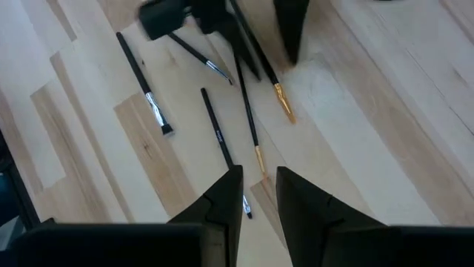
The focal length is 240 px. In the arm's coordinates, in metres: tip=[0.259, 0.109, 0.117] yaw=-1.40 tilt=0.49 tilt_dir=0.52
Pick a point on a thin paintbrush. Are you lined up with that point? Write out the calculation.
Thin paintbrush: pixel (212, 118)
Where the gripper would land: (272, 166)
Gap right in the image ≈ -0.060 m
Gap up in the image ≈ 0.049 m
Image right, in the arm's axes = (cos(yaw), sin(yaw)) = (cos(-1.40), sin(-1.40)) = (0.170, -0.985)
Image up, in the arm's axes = (-sin(yaw), cos(yaw)) = (0.985, 0.170)
Move = gap right · image right + gap up · image up = -0.060 · (0.170, -0.985) + 0.049 · (0.985, 0.170) = (0.038, 0.067) m
New position = tip + move = (0.259, 0.109) + (0.038, 0.067) = (0.297, 0.176) m
Length of the move = √(0.038² + 0.067²) = 0.077 m
Lined up (within 0.02 m)? 0.077 ≥ 0.02, so no
